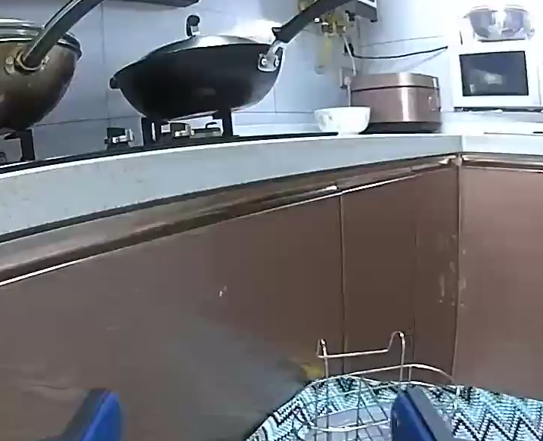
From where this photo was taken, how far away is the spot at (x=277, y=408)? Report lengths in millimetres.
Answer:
583 millimetres.
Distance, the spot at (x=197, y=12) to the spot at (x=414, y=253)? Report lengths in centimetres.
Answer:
Around 84.8 centimetres, point to point.
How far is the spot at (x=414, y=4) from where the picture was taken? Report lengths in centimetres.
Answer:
About 162.8 centimetres.
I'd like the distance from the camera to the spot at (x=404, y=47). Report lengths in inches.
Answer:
Approximately 66.4 inches.
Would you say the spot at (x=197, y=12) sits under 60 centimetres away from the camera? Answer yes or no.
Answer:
No
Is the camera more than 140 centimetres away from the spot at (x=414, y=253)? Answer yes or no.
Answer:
No
